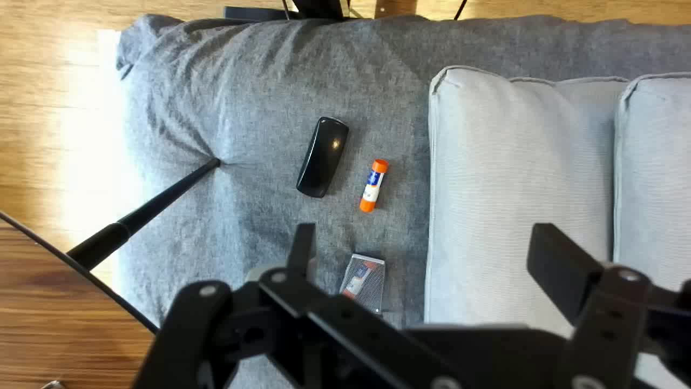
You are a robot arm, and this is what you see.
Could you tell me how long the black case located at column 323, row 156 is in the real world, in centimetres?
15.9

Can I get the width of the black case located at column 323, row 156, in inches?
2.5

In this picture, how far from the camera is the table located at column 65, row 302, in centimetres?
33.6

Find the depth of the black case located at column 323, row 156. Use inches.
30.1

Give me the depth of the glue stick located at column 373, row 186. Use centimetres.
75.2

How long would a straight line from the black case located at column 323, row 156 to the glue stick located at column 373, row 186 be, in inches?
4.4

